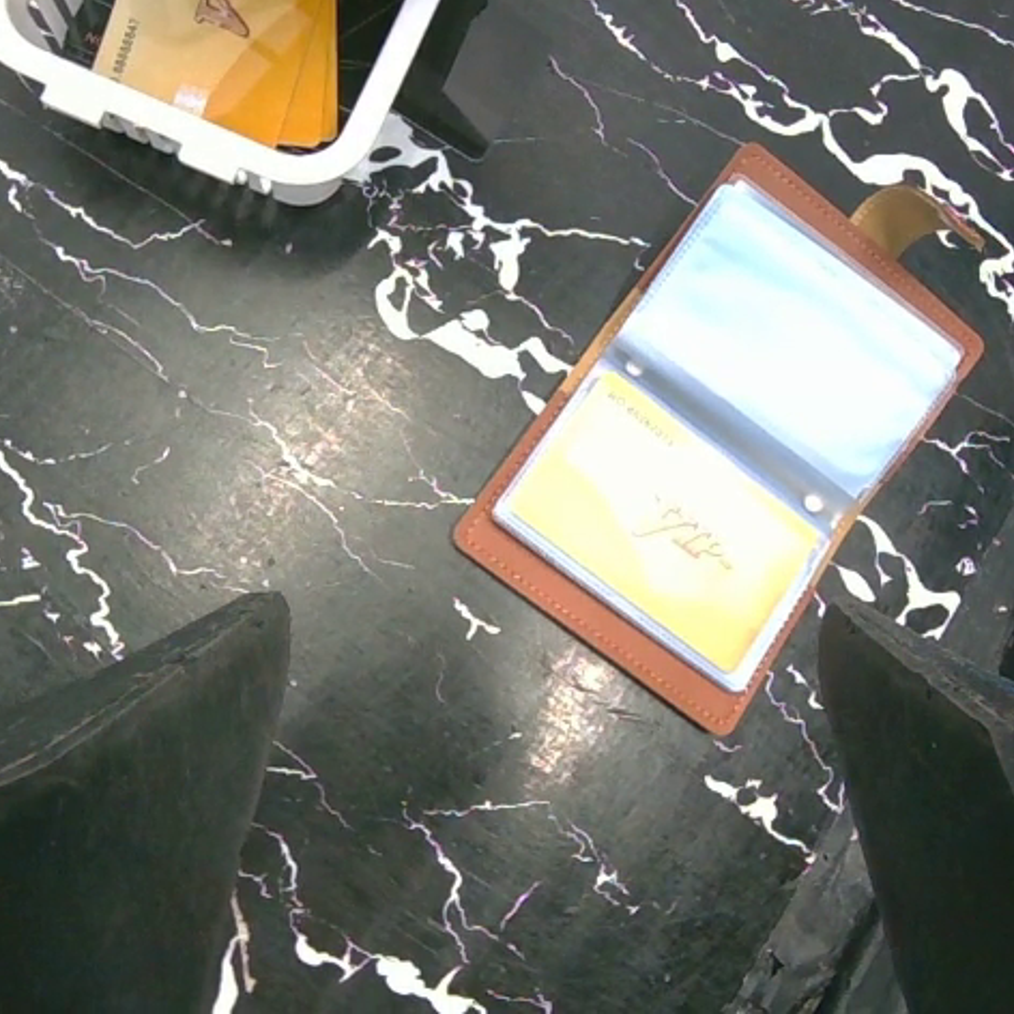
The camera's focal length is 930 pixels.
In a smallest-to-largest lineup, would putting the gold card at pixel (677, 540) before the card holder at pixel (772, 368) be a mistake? no
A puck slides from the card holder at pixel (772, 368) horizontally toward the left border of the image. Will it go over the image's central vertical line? yes
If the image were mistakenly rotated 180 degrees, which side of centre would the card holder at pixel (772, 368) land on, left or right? left
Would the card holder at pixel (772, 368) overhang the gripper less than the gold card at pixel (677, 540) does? no
